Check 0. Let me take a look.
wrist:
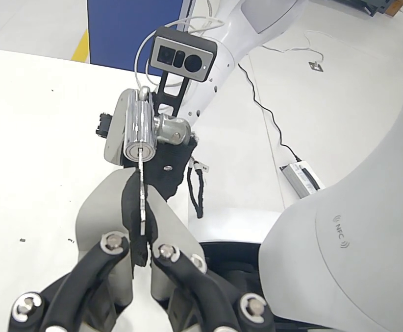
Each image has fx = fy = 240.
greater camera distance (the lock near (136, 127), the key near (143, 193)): lock
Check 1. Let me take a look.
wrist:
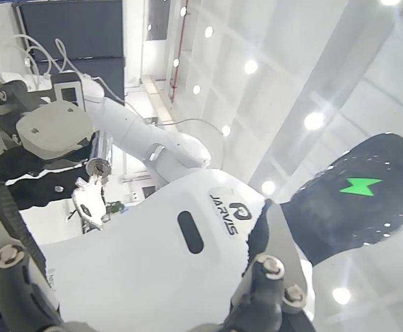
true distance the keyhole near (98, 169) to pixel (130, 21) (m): 7.225
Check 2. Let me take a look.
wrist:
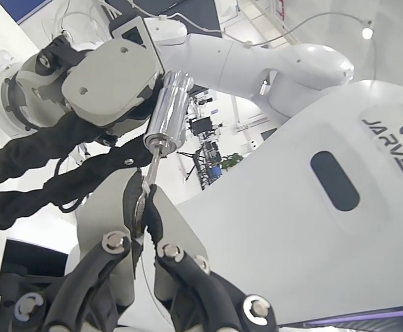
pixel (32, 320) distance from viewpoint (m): 0.054
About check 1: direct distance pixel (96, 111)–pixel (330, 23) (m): 4.940
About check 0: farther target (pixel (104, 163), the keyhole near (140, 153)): pixel (104, 163)
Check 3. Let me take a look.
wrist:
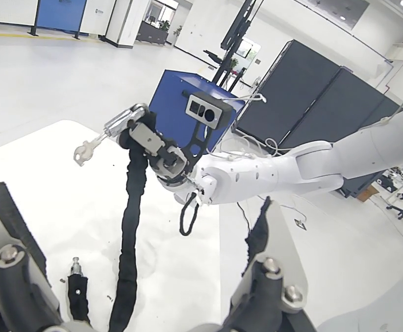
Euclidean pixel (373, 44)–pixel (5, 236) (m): 7.829
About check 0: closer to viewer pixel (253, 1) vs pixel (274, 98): pixel (253, 1)
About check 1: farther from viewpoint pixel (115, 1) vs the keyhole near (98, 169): pixel (115, 1)
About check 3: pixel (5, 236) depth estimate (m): 0.070
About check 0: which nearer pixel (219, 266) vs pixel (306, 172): pixel (219, 266)
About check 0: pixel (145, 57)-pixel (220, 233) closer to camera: pixel (220, 233)
